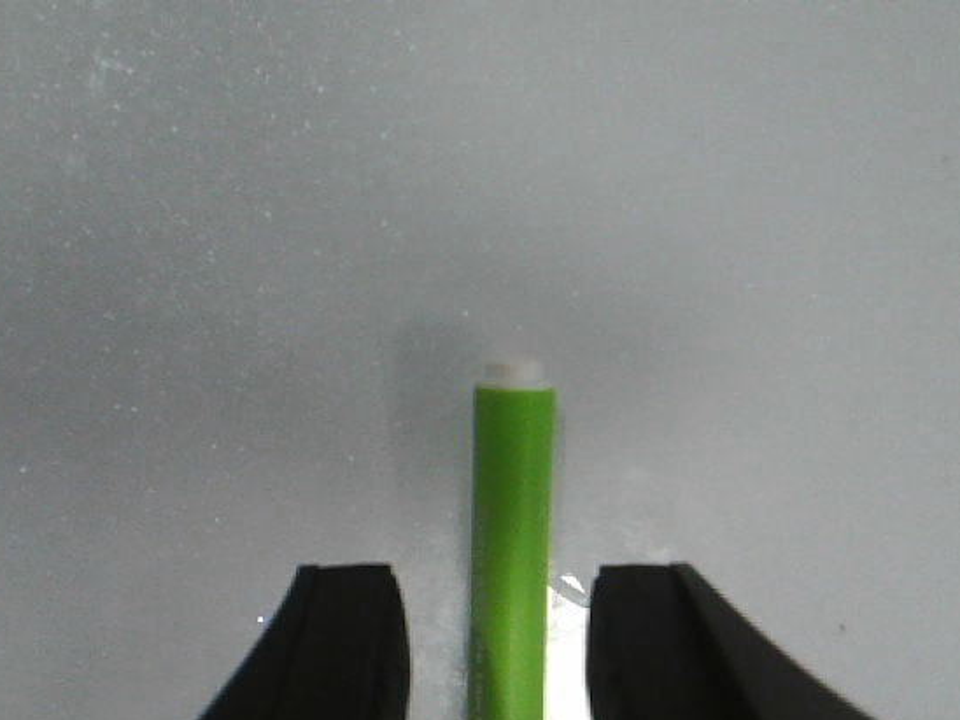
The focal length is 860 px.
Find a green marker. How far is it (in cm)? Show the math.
Position in the image: (514, 402)
Edges: (471, 600), (544, 602)
Span in pixels = sqrt((544 - 471)^2 + (602 - 600)^2) = 73 px
True span: about 1.4 cm
Distance from the camera = focal length * true span / span in pixels = 860 * 1.4 / 73 = 16.5 cm
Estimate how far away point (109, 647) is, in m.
0.169
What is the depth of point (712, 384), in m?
0.175
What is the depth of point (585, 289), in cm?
17.1
